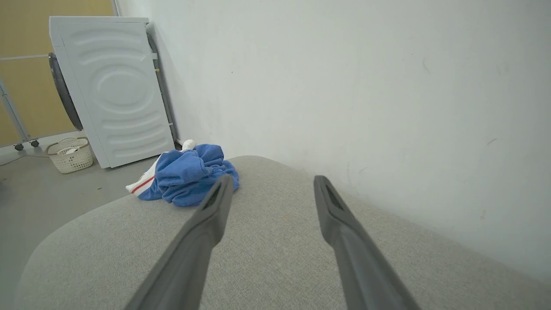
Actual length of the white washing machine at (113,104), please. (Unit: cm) about 86.3 centimeters
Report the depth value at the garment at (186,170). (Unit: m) about 0.335 meters
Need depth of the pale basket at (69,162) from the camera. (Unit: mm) about 1348 millimeters
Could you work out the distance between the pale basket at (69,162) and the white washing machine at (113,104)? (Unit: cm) about 51.3 centimeters
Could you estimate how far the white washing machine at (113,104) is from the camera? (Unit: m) about 1.271 meters
